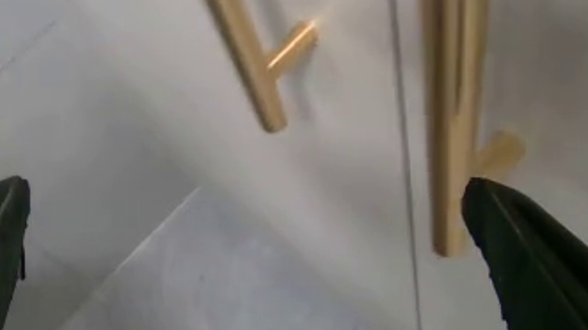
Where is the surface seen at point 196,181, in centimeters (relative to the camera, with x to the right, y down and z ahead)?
(-14.9, 2.5, 85.5)

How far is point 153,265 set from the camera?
853 millimetres

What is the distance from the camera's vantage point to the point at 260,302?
785 mm

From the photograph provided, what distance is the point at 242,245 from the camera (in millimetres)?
831

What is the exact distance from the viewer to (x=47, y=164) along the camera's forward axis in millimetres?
655

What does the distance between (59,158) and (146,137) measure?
0.416ft

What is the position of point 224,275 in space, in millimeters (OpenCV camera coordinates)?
(-101, 160, 817)

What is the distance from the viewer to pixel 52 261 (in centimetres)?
74.3

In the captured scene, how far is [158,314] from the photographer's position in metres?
0.82

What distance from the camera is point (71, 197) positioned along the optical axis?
2.323ft

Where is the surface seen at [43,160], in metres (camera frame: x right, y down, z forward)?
(-0.296, -0.006, 0.648)

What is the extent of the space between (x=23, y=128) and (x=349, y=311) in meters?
0.46

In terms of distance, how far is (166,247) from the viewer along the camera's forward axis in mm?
859

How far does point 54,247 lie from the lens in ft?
2.40
